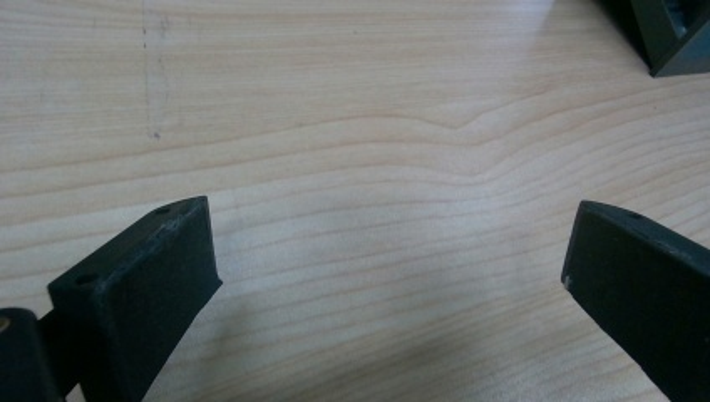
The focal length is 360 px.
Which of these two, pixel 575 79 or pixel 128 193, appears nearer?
pixel 128 193

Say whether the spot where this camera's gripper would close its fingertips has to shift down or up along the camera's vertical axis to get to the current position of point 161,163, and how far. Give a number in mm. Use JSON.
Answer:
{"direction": "up", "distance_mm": 21}

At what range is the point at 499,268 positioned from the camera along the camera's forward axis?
0.421ft

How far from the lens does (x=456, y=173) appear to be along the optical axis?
0.484 ft

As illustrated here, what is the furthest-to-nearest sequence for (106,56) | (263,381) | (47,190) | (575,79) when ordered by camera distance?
(575,79), (106,56), (47,190), (263,381)

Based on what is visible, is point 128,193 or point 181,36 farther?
point 181,36

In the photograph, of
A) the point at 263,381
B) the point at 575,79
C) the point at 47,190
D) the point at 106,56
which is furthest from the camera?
the point at 575,79

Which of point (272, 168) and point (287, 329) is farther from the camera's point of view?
point (272, 168)

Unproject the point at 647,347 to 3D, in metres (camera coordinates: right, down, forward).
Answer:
(0.057, 0.029, 0.071)

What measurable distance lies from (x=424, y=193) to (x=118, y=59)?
143mm

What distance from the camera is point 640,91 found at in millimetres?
189

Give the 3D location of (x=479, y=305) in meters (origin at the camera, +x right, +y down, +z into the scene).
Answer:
(0.041, 0.035, 0.120)

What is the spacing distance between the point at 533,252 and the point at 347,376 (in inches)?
3.17

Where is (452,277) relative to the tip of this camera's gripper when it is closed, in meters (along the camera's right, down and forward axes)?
(0.024, 0.019, 0.011)

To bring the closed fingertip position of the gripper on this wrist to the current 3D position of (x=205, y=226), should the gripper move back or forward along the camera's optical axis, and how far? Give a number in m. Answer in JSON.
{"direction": "back", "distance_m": 0.029}

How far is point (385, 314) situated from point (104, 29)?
0.176m

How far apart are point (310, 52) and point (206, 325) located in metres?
0.129

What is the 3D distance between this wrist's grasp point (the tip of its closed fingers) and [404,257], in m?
0.019

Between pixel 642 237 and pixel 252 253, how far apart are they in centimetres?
10.3

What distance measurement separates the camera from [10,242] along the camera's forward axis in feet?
0.368

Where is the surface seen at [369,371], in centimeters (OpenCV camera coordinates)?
(0.4, 5.0, 10.6)

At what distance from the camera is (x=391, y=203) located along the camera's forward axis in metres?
0.136

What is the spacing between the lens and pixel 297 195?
5.24 inches

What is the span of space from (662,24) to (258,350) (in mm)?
248

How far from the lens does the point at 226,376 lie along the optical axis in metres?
0.101

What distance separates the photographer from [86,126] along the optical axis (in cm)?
13.7

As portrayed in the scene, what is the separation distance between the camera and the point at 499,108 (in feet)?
0.556
